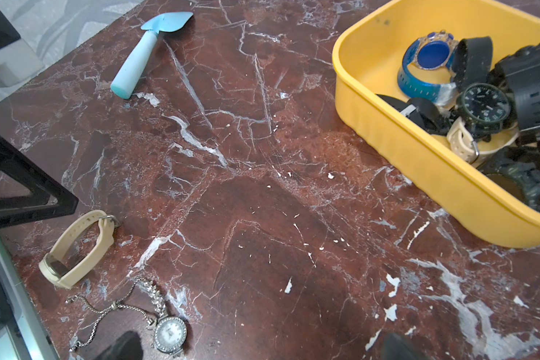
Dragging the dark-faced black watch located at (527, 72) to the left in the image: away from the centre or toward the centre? toward the centre
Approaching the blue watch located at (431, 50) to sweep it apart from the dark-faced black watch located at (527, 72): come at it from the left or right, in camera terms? right
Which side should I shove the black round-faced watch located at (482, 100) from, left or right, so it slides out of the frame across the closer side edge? left
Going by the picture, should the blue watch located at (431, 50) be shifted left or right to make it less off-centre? left
